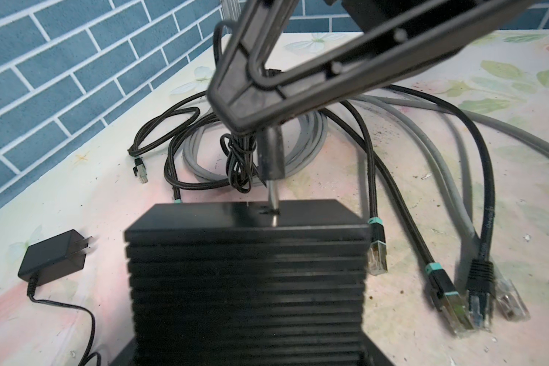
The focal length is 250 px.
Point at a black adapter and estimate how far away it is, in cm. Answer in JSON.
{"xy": [53, 259], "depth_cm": 24.2}
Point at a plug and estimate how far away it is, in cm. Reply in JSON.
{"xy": [448, 301], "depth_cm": 16.3}
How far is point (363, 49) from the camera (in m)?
0.063
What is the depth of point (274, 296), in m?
0.066
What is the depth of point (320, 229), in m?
0.063
